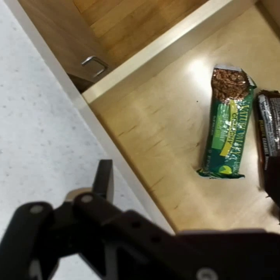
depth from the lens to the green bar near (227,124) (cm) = 33.0
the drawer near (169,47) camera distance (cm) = 27.2
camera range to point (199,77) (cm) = 35.4
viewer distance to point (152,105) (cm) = 36.5
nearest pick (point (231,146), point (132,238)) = point (132,238)
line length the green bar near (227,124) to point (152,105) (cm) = 9.5
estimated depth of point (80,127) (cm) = 22.1
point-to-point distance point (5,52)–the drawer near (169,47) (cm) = 14.5
